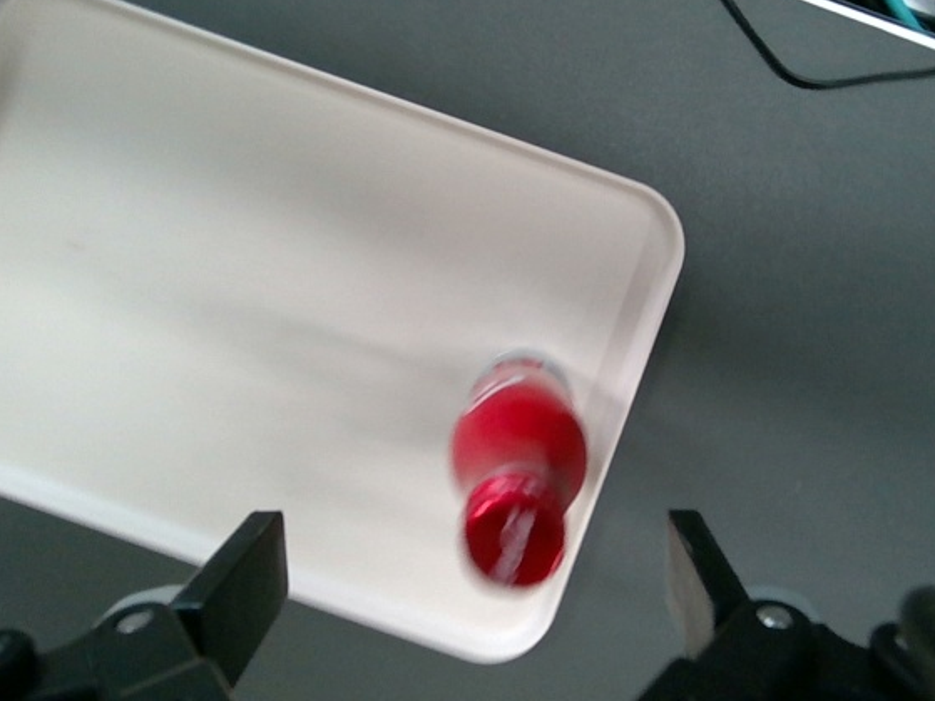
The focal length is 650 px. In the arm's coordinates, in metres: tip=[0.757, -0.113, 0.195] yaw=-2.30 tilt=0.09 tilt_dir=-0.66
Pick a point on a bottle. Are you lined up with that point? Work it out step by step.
Bottle: at (517, 469)
Spot straight below the gripper: (485, 438)
Gap right in the image ≈ 0.011 m
Gap up in the image ≈ -0.005 m
Image right, in the arm's axes = (cos(yaw), sin(yaw)) = (cos(-2.30), sin(-2.30)) = (-0.666, -0.746)
Image up, in the arm's axes = (-sin(yaw), cos(yaw)) = (0.746, -0.666)
Move = gap right * image right + gap up * image up = 0.011 * (-0.666, -0.746) + (-0.005) * (0.746, -0.666) = (-0.011, -0.005) m
Target = tip + move = (0.757, -0.113) + (-0.011, -0.005) = (0.746, -0.118) m
Distance to move = sqrt((-0.011)^2 + (-0.005)^2) = 0.012 m
Lined up (within 0.02 m)? 0.012 < 0.02, so yes
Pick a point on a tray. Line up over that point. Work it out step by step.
Tray: at (219, 283)
Spot straight below the gripper: (485, 438)
Gap right in the image ≈ -0.147 m
Gap up in the image ≈ 0.058 m
Image right, in the arm's axes = (cos(yaw), sin(yaw)) = (cos(-2.30), sin(-2.30)) = (-0.666, -0.746)
Image up, in the arm's axes = (-sin(yaw), cos(yaw)) = (0.746, -0.666)
Move = gap right * image right + gap up * image up = -0.147 * (-0.666, -0.746) + 0.058 * (0.746, -0.666) = (0.141, 0.071) m
Target = tip + move = (0.757, -0.113) + (0.141, 0.071) = (0.898, -0.042) m
Distance to move = sqrt(0.141^2 + 0.071^2) = 0.158 m
Lined up to begin with (within 0.02 m)? 0.158 >= 0.02, so no
